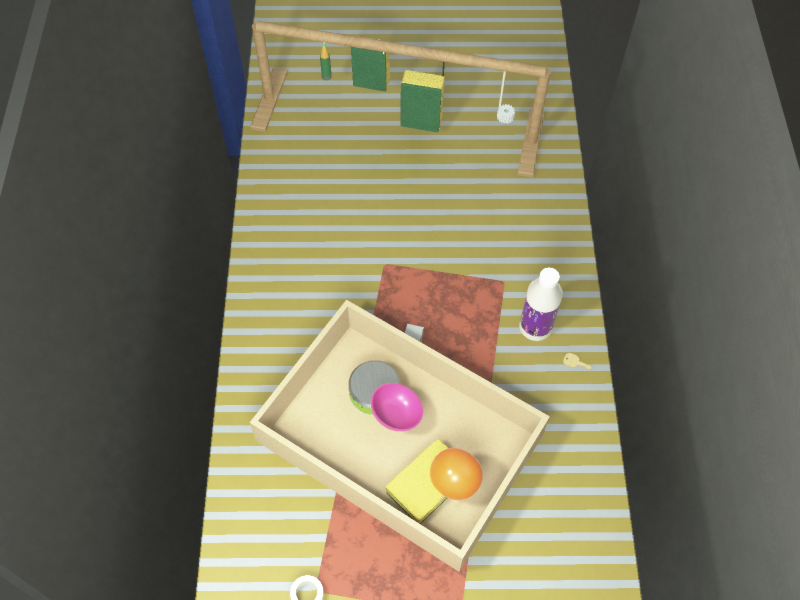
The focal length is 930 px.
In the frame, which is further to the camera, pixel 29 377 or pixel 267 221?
pixel 267 221

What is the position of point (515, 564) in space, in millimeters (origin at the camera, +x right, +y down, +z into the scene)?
(173, 396, 1393)

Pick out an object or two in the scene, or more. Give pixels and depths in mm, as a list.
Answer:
- sponge [370, 69]: 1716 mm
- bowl [396, 407]: 1480 mm

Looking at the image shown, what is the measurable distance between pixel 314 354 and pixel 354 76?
56.2 centimetres

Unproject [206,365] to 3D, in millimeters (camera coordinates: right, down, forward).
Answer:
(-471, 159, 2267)

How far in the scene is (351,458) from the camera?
57.92 inches

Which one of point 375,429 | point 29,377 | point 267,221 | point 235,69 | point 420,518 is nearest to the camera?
point 29,377

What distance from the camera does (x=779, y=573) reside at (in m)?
1.370

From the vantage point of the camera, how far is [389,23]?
1.964 meters

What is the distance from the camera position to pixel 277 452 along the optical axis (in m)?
1.466

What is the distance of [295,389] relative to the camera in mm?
1505

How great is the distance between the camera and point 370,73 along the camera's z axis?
1.725 meters

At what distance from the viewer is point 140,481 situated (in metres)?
1.667

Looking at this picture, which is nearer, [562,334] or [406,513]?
[406,513]

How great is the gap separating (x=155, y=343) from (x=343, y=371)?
439 millimetres

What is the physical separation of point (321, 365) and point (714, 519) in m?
0.747

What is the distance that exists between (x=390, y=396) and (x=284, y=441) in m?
0.186

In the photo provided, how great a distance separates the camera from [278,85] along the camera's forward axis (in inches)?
73.14
